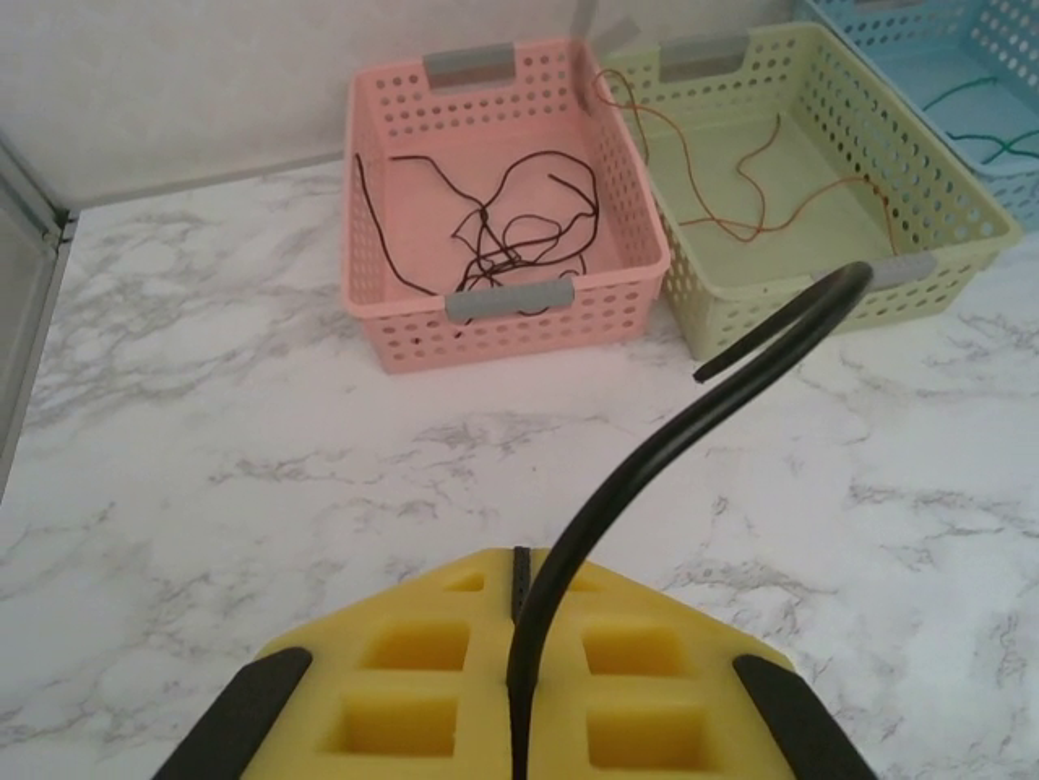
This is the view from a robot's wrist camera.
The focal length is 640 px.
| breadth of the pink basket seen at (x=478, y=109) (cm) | 21.3 |
